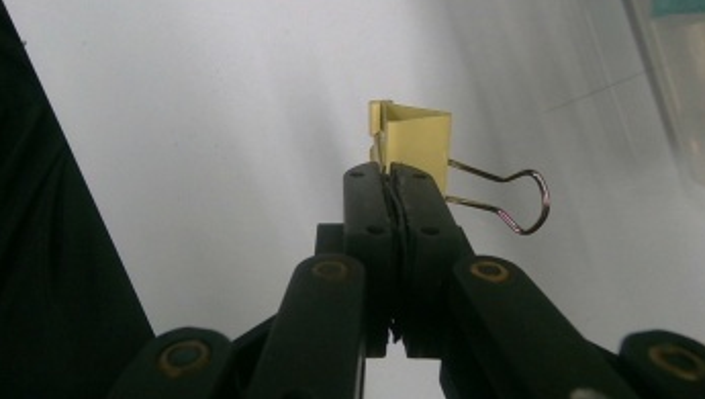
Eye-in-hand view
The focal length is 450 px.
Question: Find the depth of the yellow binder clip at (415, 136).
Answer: 11.6 centimetres

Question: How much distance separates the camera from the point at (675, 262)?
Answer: 19.6 centimetres

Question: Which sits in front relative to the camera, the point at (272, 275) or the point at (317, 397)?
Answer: the point at (317, 397)

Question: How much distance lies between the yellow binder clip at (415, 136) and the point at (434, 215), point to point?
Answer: 3.5 centimetres

